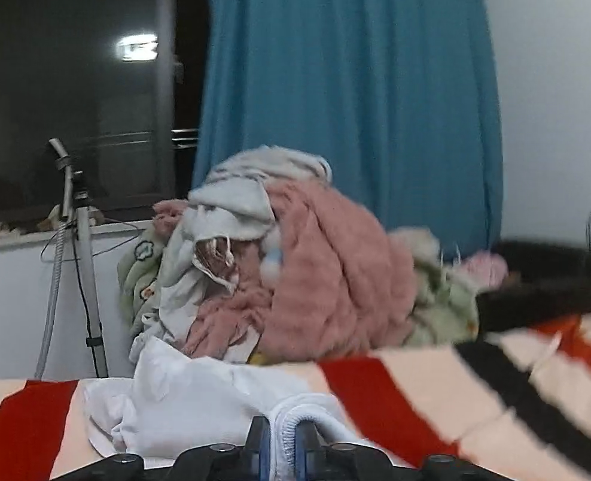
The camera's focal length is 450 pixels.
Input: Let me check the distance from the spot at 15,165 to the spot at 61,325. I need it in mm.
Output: approx 682 millimetres
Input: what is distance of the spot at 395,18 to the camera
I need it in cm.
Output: Around 176.0 centimetres.
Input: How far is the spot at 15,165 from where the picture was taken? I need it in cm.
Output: About 148.8 centimetres from the camera.
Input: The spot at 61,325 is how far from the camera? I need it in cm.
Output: About 134.9 centimetres.
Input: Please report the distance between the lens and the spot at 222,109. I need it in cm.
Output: About 155.4 centimetres.
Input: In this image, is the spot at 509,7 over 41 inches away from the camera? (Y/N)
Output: Y.
